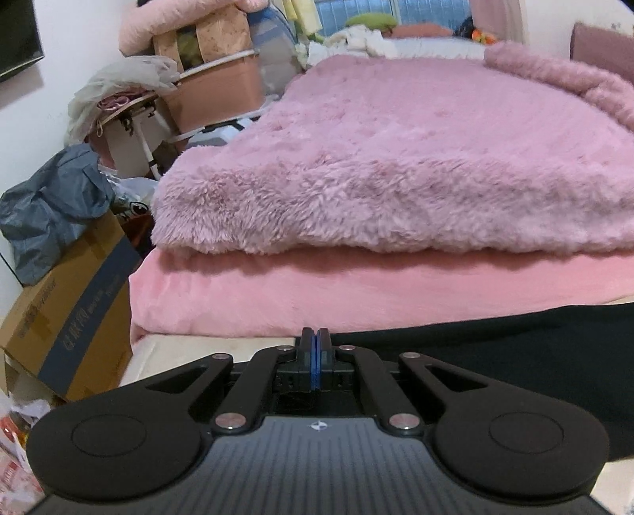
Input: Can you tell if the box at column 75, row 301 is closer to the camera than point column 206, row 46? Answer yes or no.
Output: yes
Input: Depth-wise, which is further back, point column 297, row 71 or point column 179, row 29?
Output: point column 297, row 71
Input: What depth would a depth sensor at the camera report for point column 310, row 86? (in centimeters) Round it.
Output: about 109 cm
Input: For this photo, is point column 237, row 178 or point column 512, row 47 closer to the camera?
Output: point column 237, row 178
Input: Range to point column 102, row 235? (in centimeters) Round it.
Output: about 86 cm
